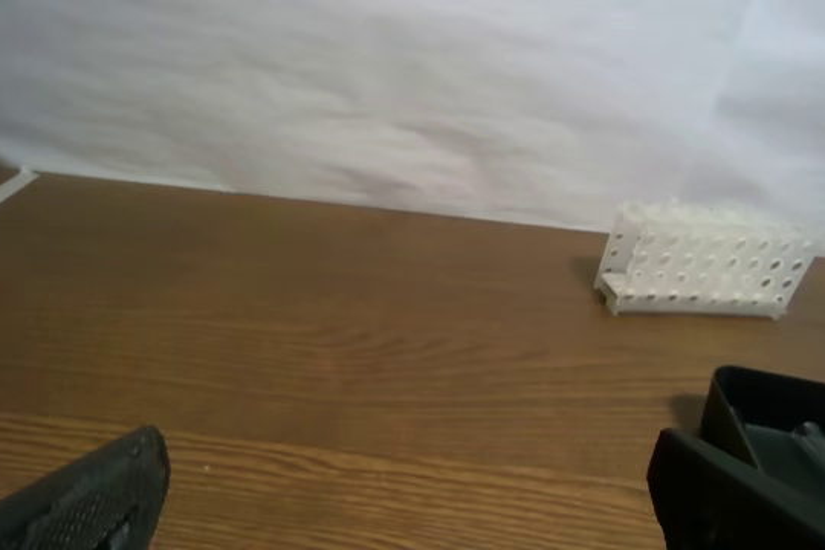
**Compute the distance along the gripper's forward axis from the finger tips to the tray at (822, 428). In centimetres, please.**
19.5 centimetres

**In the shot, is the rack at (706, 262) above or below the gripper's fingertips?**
above

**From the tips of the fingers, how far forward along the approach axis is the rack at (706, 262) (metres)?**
0.338 metres

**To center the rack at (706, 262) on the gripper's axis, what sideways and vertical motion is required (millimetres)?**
261 millimetres to the right; 110 millimetres down

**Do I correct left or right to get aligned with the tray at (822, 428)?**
right

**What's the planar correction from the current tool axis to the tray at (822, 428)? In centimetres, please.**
28.4 centimetres to the right; 17.1 centimetres down

